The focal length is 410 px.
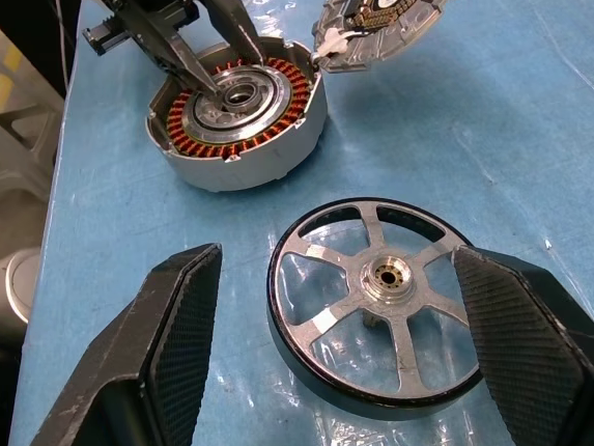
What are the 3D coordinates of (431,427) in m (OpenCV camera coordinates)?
(0.048, 0.074, 0.149)

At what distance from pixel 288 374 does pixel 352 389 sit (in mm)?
51

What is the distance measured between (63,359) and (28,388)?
0.018 m

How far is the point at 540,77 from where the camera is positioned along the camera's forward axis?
22.0cm

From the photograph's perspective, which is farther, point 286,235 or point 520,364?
point 286,235

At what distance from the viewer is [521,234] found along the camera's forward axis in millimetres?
175

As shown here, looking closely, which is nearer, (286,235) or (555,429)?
(555,429)

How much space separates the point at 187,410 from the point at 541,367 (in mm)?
62

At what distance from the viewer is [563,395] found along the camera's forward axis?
63 millimetres

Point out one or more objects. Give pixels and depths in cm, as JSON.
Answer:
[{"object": "rotor", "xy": [379, 302], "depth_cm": 13.9}]

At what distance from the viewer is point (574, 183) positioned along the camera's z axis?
184mm

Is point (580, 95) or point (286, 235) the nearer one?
point (286, 235)

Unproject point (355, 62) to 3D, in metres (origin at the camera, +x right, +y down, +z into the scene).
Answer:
(0.026, -0.072, 0.186)

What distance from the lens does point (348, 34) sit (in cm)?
20.1

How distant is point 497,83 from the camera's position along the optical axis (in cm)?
22.4

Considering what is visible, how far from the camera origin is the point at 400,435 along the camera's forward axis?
0.150 meters

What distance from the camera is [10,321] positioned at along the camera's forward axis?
30.2 cm

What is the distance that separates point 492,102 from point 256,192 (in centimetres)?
13.3
